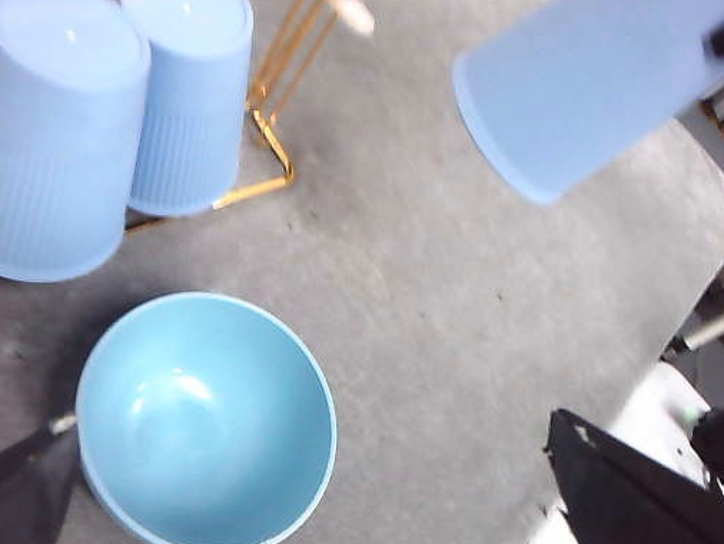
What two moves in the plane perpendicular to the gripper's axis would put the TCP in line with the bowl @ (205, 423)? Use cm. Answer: You'd move 5.8 cm left and 11.7 cm down.
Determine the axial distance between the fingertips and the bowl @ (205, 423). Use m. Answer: Around 0.182 m forward.
